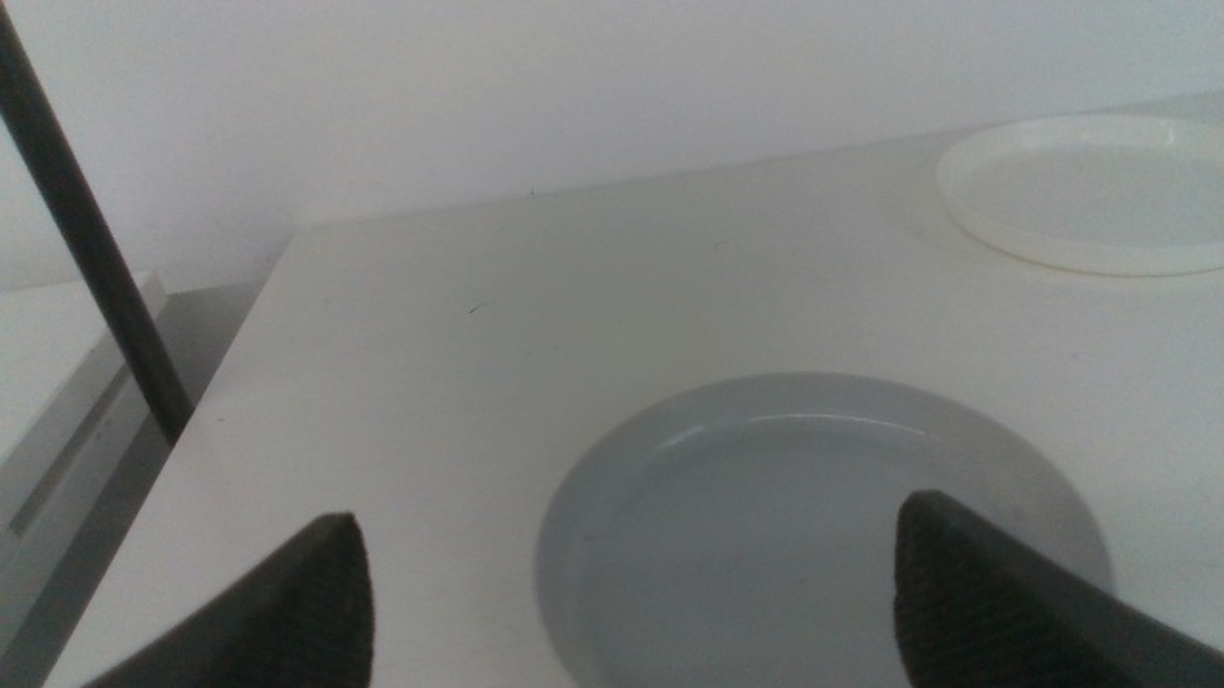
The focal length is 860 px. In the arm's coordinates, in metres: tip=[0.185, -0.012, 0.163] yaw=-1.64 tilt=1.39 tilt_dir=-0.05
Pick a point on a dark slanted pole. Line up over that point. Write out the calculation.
Dark slanted pole: pixel (87, 211)
Spot straight below the gripper: below the image
Error right in the image ≈ -0.229 m
Error up in the image ≈ 0.260 m
Image right, in the arm's axes = (cos(yaw), sin(yaw)) = (cos(-1.64), sin(-1.64)) = (-0.069, -0.998)
Image up, in the arm's axes = (-sin(yaw), cos(yaw)) = (0.998, -0.069)
Move = error right × image right + error up × image up = -0.229 × (-0.069, -0.998) + 0.260 × (0.998, -0.069) = (0.275, 0.211) m
Target = tip + move = (0.185, -0.012) + (0.275, 0.211) = (0.460, 0.199) m
Length of the move = √(0.275² + 0.211²) = 0.347 m
Lined up before the move (within 0.02 m)? 0.347 ≥ 0.02, so no
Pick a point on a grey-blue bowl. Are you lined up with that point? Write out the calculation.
Grey-blue bowl: pixel (823, 536)
Spot straight below the gripper: below the image
Error right in the image ≈ 0.060 m
Error up in the image ≈ 0.143 m
Image right, in the arm's axes = (cos(yaw), sin(yaw)) = (cos(-1.64), sin(-1.64)) = (-0.069, -0.998)
Image up, in the arm's axes = (-sin(yaw), cos(yaw)) = (0.998, -0.069)
Move = error right × image right + error up × image up = 0.060 × (-0.069, -0.998) + 0.143 × (0.998, -0.069) = (0.139, -0.070) m
Target = tip + move = (0.185, -0.012) + (0.139, -0.070) = (0.324, -0.082) m
Length of the move = √(0.139² + (-0.070)²) = 0.156 m
Lined up (within 0.02 m)? 0.156 ≥ 0.02, so no
